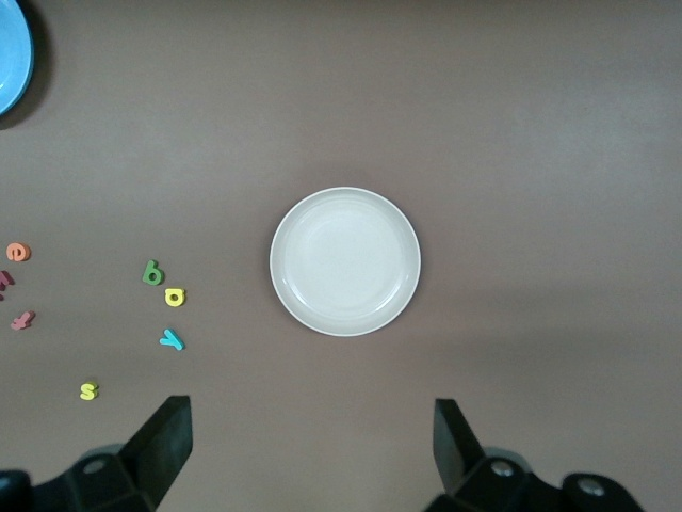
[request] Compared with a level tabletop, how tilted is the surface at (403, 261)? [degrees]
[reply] 27
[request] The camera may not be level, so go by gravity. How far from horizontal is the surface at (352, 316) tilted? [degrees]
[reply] 23
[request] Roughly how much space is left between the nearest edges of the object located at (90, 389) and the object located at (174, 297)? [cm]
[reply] 16.3
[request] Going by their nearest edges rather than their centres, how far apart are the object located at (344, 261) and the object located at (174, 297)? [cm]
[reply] 12.8
